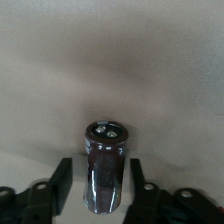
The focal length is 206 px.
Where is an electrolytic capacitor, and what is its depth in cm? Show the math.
Location: (104, 166)
Edges: (105, 214), (106, 121)
Apparent span = sqrt((106 - 105)^2 + (214 - 121)^2) = 93 px
Physical span ≈ 6.7 cm
Distance = focal length * physical span / apparent span = 206 * 6.7 / 93 = 14.8 cm
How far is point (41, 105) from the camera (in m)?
0.149
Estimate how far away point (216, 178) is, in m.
0.171
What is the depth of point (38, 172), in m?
0.170
